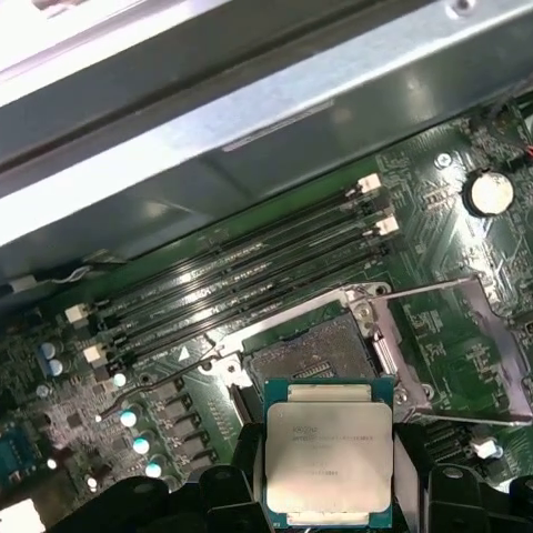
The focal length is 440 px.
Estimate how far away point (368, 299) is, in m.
0.213
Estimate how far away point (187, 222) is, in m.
0.194
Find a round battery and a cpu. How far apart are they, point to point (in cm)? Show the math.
Round battery: at (489, 190), depth ≈ 20.9 cm
Cpu: at (329, 451), depth ≈ 14.9 cm
Offset in the image plane ≈ 12.8 cm
Depth offset = 20.9 - 14.9 = 6.0 cm
Straight-line distance = √(offset in the image plane² + depth offset²) = √(12.8² + 6.0²) = 14.1 cm
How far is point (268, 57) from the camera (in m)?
0.066
